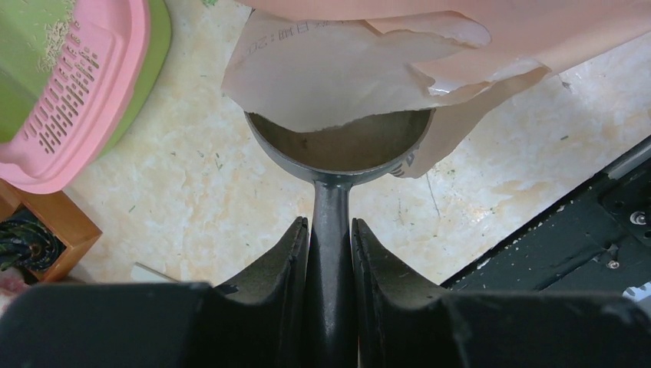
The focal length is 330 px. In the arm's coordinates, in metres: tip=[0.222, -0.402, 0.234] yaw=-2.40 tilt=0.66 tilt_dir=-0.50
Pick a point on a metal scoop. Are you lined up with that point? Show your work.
Metal scoop: at (338, 157)
Spot straight below the gripper: (330, 227)
Offset right in the image ≈ 0.005 m
Offset up in the image ≈ 0.033 m
Image right, in the arm's axes = (cos(yaw), sin(yaw)) = (cos(-2.40), sin(-2.40)) = (-0.737, -0.675)
Image up, in the arm's axes = (-sin(yaw), cos(yaw)) = (0.675, -0.737)
Move = offset right × image right + offset up × image up = 0.005 × (-0.737, -0.675) + 0.033 × (0.675, -0.737) = (0.019, -0.028) m
Goal = tip + move = (0.222, -0.402) + (0.019, -0.028) = (0.241, -0.430) m
Distance to move = √(0.019² + (-0.028)²) = 0.034 m
Lined up (within 0.02 m)? 0.034 ≥ 0.02, so no
